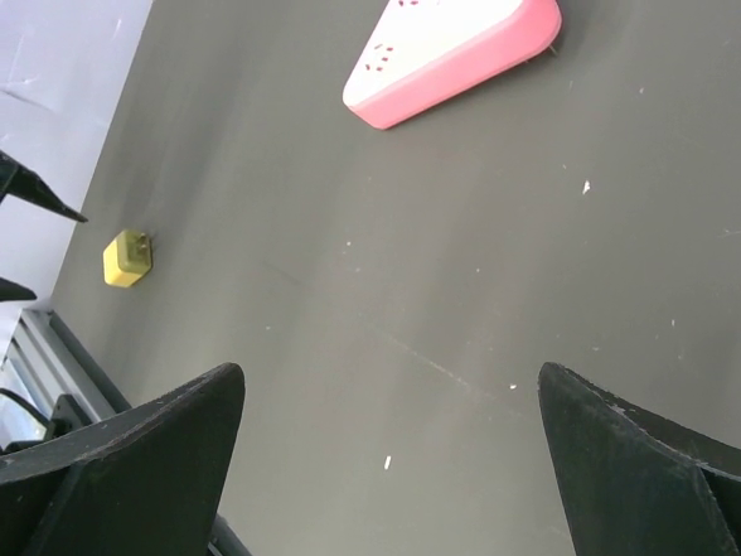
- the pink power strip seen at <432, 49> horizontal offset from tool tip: Right by 2.0 cm
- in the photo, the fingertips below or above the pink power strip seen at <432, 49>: Below
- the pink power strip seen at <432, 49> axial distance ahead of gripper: 19.5 cm
